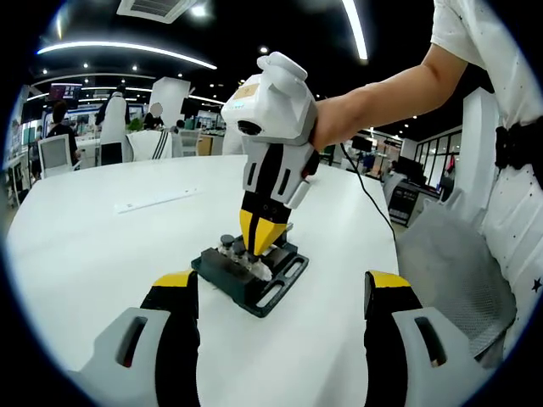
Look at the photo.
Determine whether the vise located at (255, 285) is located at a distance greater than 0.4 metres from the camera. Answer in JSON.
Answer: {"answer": false}
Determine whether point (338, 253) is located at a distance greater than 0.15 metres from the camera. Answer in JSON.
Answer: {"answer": true}
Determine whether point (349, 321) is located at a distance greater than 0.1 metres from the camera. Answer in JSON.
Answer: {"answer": true}
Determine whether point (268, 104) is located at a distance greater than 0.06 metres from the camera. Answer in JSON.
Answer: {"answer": true}
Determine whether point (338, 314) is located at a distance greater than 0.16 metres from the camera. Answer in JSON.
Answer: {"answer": true}
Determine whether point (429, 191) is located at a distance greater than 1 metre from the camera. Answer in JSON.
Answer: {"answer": true}
